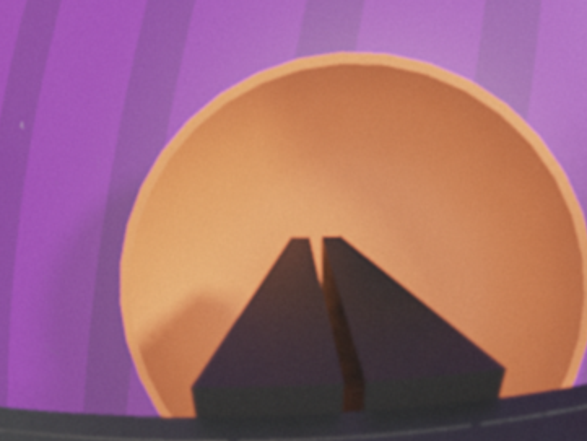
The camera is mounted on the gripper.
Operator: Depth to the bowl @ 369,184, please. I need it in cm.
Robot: The bowl @ 369,184 sits about 15.8 cm away.
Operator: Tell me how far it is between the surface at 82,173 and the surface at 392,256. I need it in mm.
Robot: 112 mm or so.
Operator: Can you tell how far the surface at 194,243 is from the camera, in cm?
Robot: Roughly 16.1 cm.
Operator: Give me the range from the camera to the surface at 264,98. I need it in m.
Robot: That's 0.144 m.
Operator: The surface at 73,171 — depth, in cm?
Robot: Somewhere near 18.1 cm.
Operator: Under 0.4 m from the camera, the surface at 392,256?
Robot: yes
